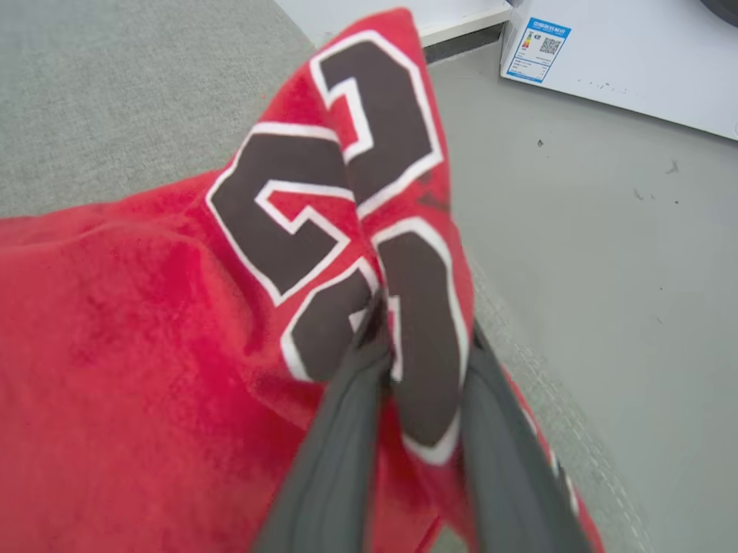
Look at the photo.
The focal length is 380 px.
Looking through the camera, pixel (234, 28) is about 232 mm away.
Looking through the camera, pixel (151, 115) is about 187 mm away.
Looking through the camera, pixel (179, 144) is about 181 mm away.
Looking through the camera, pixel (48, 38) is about 206 mm away.
